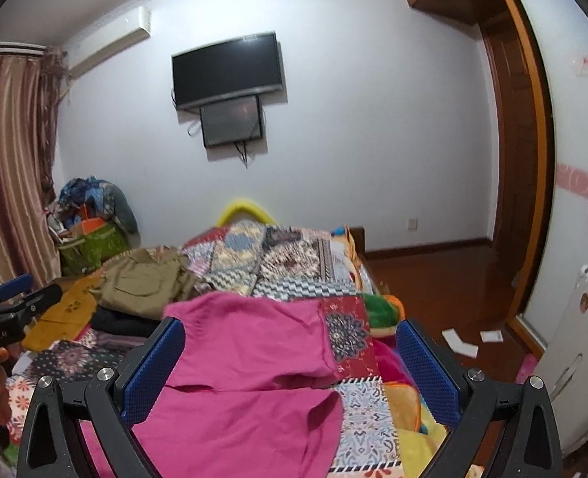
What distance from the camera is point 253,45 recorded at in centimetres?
125.3

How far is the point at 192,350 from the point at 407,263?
1.708 m

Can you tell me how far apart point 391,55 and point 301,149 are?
100.0 cm

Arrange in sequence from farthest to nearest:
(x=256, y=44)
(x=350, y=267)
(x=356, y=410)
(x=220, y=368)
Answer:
(x=256, y=44), (x=350, y=267), (x=220, y=368), (x=356, y=410)

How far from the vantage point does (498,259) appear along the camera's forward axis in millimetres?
1577

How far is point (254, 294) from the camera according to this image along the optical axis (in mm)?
551

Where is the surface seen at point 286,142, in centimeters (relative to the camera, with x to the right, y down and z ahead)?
(-4.5, -63.1, 156.7)

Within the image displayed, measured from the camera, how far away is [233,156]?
158.7 centimetres

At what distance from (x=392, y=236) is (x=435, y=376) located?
6.221 ft

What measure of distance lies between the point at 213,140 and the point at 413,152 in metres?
1.379

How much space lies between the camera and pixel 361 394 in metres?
0.308

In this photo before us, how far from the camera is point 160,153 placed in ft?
5.071

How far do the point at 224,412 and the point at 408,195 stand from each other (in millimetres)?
1826

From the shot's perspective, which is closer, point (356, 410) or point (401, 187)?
point (356, 410)

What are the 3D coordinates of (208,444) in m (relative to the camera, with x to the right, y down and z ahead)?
(-0.092, 0.221, 0.193)

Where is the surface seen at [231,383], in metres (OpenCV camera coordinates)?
(-0.083, 0.193, 0.291)

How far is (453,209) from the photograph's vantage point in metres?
1.762

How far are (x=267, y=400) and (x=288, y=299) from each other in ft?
0.867

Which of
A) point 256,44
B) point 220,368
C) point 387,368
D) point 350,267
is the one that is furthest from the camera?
point 256,44

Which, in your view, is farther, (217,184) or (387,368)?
(217,184)

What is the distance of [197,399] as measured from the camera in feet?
0.852

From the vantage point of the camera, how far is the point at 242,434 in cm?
21.5
